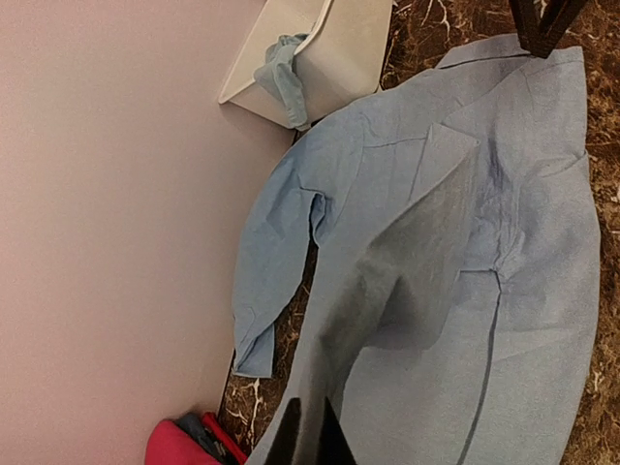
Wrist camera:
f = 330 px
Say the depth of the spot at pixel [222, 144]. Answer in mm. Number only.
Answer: 580
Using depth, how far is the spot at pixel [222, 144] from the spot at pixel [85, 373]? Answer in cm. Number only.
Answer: 46.2
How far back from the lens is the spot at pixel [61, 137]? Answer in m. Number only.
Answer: 0.404
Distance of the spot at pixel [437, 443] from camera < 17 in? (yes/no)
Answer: yes
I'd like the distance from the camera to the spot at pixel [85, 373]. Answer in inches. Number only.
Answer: 16.6
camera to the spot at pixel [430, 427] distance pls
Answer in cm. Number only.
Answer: 26.6
